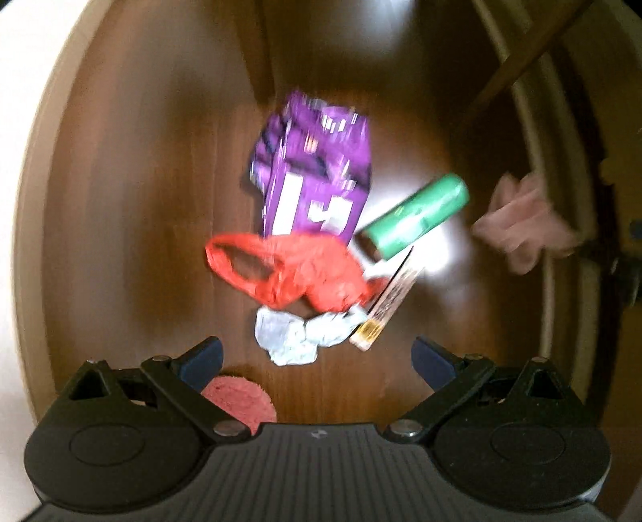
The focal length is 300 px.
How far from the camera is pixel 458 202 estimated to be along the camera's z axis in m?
0.329

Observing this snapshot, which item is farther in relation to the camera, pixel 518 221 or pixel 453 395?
pixel 518 221

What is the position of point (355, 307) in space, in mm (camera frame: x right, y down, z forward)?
(44, 47, 348)

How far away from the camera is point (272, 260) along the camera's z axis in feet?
1.078

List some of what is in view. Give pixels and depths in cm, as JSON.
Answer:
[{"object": "white crumpled paper", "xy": [299, 335], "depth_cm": 35.6}, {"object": "wooden floor", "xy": [133, 208], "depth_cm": 37.4}]

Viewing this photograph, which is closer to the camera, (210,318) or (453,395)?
(453,395)

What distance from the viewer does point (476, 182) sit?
0.380 metres

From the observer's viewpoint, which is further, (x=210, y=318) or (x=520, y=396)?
(x=210, y=318)

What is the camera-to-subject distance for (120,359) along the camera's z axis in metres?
0.374

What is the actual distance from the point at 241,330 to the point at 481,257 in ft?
1.117

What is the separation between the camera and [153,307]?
0.375m

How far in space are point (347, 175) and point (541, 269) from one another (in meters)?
0.339

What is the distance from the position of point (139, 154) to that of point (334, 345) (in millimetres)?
398

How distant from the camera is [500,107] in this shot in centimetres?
38.3

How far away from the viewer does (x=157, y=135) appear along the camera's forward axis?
1.230ft

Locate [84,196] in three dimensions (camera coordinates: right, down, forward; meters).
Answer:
(-0.381, -0.116, 0.369)

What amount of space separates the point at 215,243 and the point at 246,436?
324 millimetres

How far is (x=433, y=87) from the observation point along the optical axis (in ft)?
1.266
